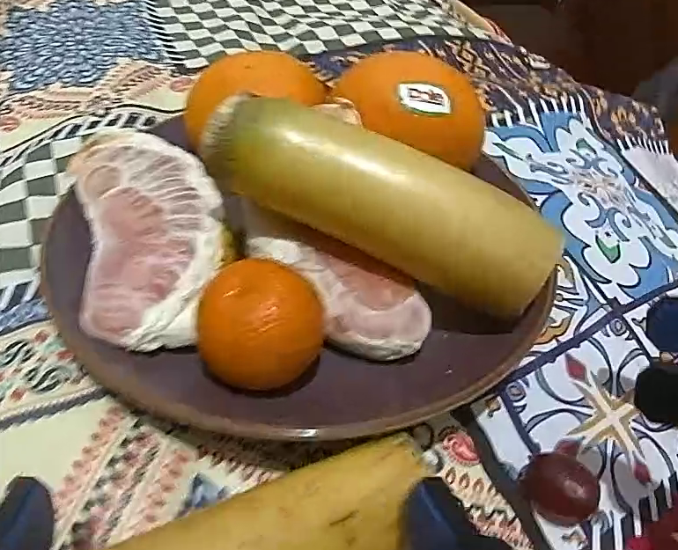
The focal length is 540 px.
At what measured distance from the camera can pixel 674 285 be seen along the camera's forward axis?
0.231 metres

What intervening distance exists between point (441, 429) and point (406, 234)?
0.062 metres

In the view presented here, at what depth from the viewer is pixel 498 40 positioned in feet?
1.399

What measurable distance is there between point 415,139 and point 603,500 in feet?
0.469

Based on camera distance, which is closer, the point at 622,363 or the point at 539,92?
the point at 622,363

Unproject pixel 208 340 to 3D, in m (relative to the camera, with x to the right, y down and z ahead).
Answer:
(-0.035, 0.017, 0.143)

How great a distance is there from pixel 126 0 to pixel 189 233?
0.966 ft

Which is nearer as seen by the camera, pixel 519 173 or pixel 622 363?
pixel 622 363

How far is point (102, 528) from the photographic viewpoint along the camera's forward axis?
0.416ft

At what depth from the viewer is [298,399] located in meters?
0.151

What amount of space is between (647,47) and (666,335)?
1979 mm

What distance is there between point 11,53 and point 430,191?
306 millimetres

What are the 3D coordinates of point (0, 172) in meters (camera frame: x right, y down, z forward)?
(-0.163, -0.056, 0.227)

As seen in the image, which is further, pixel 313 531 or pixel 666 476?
pixel 666 476

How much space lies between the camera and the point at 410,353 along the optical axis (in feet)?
0.536

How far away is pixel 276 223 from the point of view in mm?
180

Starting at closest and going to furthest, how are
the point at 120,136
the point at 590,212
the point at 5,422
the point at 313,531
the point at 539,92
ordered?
the point at 313,531 < the point at 5,422 < the point at 120,136 < the point at 590,212 < the point at 539,92

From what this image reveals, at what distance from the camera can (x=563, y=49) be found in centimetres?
179.2

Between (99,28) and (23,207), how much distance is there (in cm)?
20.3

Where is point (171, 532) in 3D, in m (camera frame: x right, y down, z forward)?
(-0.036, 0.057, 0.106)

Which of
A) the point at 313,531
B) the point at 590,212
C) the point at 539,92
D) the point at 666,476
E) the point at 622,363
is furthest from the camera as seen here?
the point at 539,92

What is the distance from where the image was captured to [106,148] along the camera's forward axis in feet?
0.691

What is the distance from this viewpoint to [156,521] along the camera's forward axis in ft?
0.434
